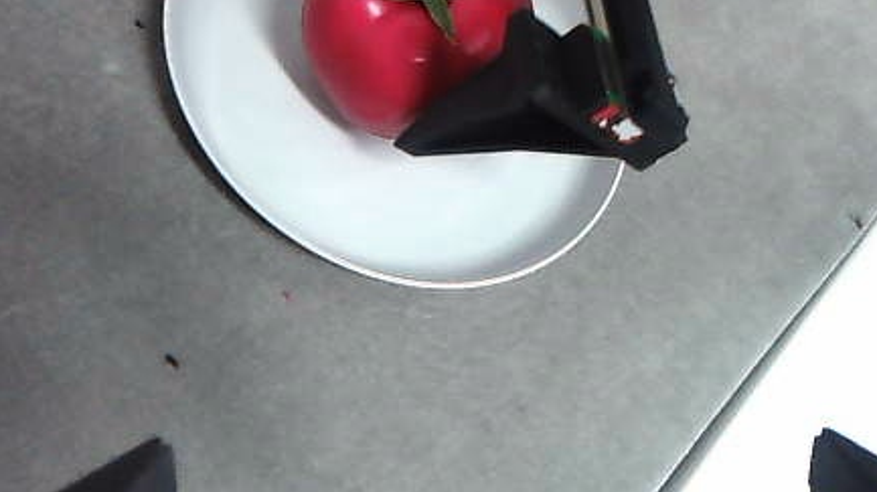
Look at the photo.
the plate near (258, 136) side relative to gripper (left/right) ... left
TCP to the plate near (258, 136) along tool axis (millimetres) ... 214
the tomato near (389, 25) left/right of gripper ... left
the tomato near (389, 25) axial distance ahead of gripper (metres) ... 0.201
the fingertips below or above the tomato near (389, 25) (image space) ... below
